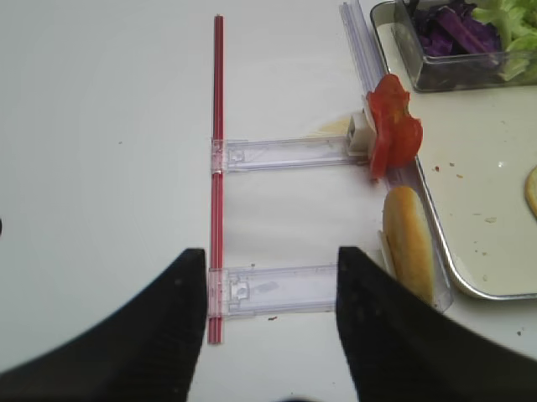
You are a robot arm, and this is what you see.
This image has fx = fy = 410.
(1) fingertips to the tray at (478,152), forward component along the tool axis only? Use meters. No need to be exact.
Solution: The tray at (478,152): 0.28 m.
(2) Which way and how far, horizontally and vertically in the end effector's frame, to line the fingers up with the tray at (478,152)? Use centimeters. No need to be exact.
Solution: The gripper should go 20 cm to the right and 5 cm down.
